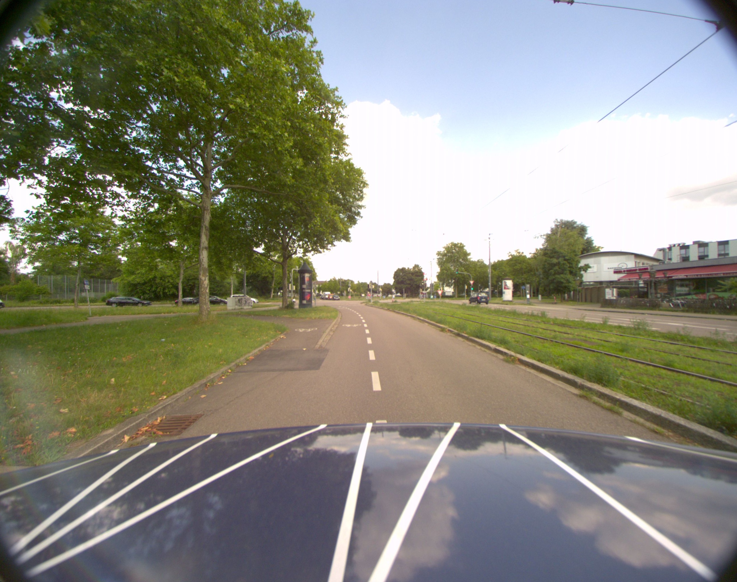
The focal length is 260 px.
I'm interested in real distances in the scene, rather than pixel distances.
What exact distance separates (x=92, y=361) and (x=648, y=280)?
125 ft

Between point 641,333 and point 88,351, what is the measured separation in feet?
56.0

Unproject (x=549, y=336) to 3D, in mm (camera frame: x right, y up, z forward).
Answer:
(6739, -1587, 9697)

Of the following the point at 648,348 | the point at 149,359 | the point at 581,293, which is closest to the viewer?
the point at 149,359

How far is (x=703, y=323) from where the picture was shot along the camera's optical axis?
14227mm

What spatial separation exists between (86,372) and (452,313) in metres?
19.6

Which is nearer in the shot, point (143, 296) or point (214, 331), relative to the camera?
point (214, 331)

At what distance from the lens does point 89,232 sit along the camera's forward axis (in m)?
28.6

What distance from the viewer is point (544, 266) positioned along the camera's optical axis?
3685 cm

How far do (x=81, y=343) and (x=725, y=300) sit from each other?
129ft

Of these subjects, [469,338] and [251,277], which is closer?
[469,338]

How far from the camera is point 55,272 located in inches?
2558

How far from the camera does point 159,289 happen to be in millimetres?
49187

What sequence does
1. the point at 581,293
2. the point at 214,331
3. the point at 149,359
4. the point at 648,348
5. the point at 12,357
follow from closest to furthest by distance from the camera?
1. the point at 149,359
2. the point at 12,357
3. the point at 648,348
4. the point at 214,331
5. the point at 581,293

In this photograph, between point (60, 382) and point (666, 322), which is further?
point (666, 322)

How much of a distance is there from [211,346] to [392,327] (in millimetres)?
7612

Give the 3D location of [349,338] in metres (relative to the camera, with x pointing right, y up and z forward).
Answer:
(-0.76, -1.66, 9.61)

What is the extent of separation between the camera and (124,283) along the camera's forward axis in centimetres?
4809

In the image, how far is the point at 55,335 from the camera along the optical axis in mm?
9698

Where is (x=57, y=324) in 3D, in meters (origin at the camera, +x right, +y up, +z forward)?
(-16.16, -1.56, 13.39)

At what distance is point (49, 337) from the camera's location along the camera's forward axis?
934 cm

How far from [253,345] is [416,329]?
6797 millimetres

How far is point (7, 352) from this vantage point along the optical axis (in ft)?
21.0
